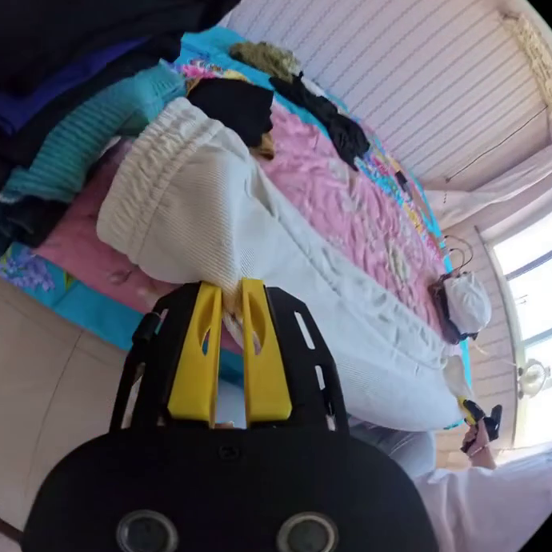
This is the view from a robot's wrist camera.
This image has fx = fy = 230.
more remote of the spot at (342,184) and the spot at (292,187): the spot at (342,184)
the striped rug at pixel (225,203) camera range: striped rug not found
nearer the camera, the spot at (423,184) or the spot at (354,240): the spot at (354,240)
